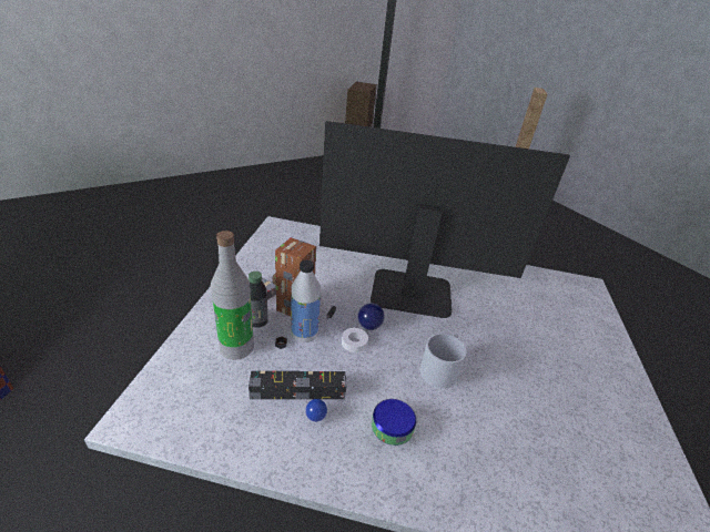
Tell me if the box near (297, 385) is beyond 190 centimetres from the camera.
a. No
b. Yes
a

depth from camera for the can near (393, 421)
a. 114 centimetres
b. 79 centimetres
b

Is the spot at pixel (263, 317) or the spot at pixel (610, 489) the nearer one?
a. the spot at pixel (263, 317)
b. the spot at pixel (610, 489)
b

